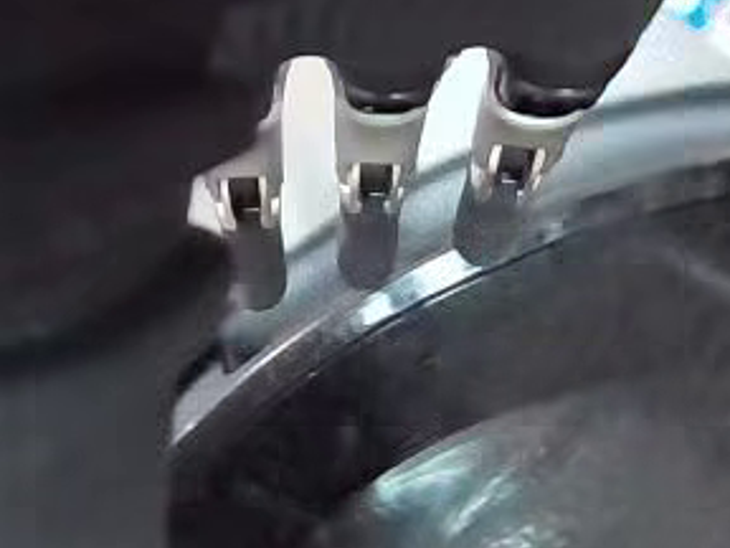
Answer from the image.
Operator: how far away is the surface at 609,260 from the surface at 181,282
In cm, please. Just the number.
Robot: 14.6
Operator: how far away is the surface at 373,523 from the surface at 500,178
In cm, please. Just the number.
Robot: 13.1
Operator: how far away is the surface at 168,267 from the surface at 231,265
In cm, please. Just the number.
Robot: 1.1
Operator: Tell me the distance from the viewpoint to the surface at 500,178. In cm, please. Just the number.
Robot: 14.5
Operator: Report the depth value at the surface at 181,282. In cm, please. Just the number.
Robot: 7.1
